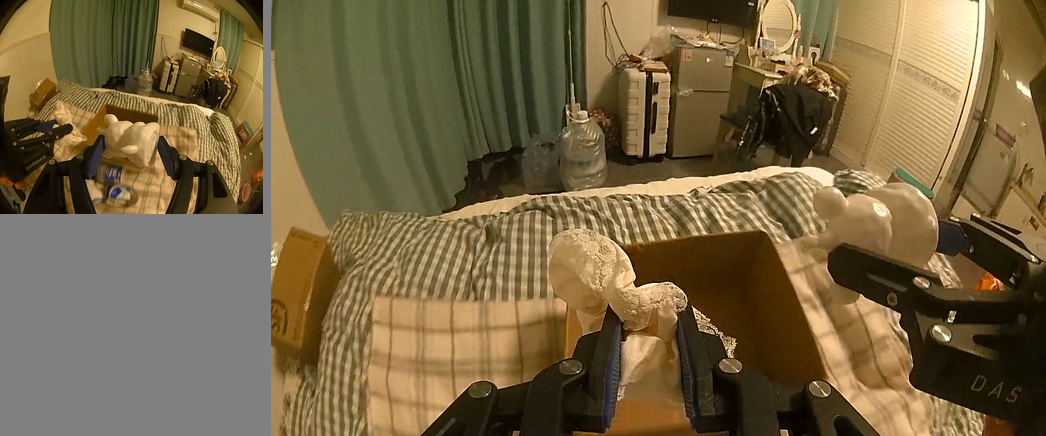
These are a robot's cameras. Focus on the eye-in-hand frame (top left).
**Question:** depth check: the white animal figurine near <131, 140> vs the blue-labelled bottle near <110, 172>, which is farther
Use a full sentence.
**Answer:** Between the white animal figurine near <131, 140> and the blue-labelled bottle near <110, 172>, the one lying at greater depth is the blue-labelled bottle.

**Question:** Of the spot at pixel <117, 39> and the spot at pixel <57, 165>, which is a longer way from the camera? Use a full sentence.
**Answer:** Checking the spot at pixel <117, 39> against the spot at pixel <57, 165>, the farther from the camera turns out to be the spot at pixel <117, 39>.

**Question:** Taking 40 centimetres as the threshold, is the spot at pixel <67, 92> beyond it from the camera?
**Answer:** yes

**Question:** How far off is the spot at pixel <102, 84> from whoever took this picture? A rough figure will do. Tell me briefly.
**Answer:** The depth of the spot at pixel <102, 84> is 192 centimetres.

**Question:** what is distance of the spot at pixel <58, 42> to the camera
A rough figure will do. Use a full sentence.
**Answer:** The spot at pixel <58, 42> has a depth from the camera of 63 centimetres.

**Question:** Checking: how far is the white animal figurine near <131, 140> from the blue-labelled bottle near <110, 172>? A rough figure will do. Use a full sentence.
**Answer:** The blue-labelled bottle near <110, 172> lies at a distance from the white animal figurine near <131, 140> of about 24 centimetres.

